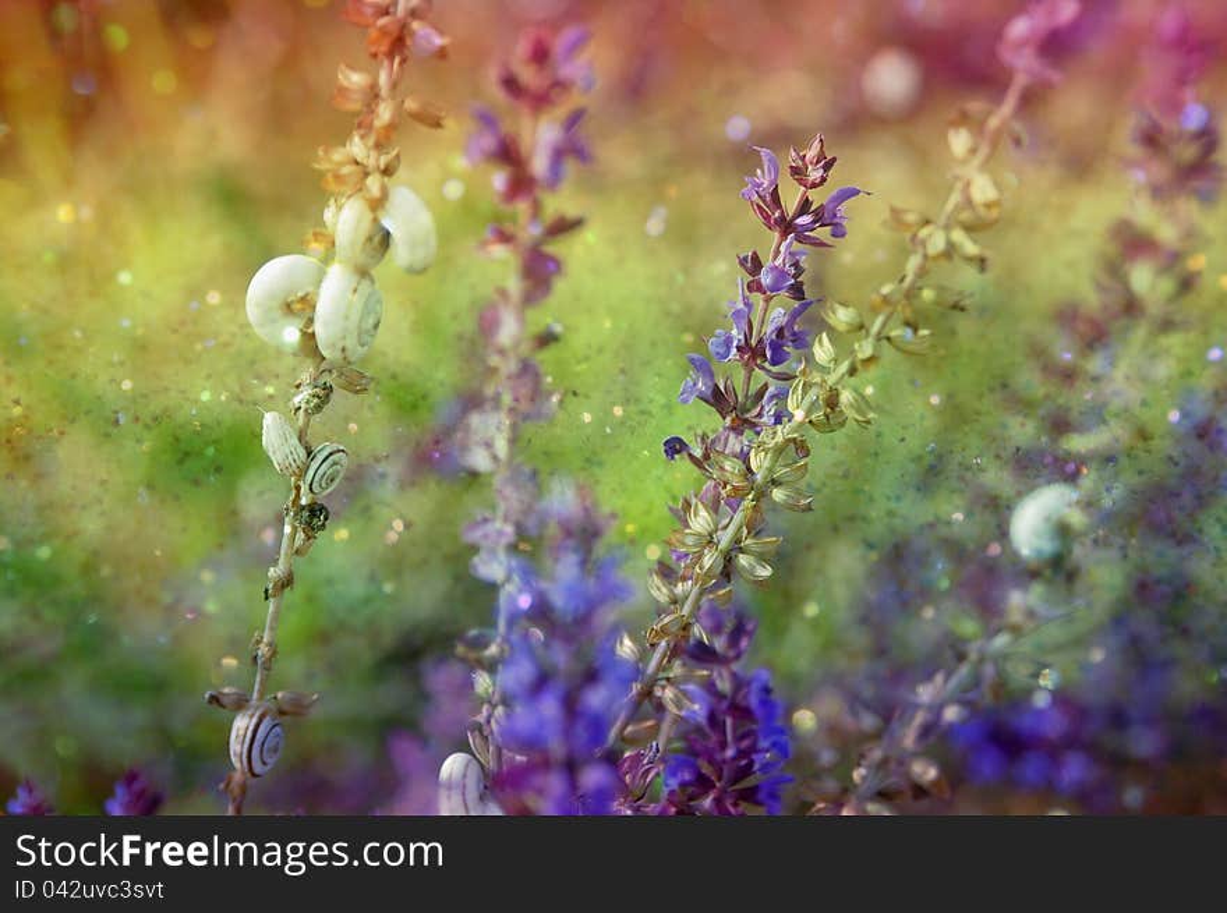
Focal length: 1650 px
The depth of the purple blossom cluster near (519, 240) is 25.6 centimeters.
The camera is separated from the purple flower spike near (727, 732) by 28.0 centimeters.
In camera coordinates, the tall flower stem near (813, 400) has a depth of 25.7 centimeters.
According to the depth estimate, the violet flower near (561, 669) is 28.6 centimeters from the camera.
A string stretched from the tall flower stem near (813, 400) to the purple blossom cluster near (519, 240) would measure 5.2 centimeters.
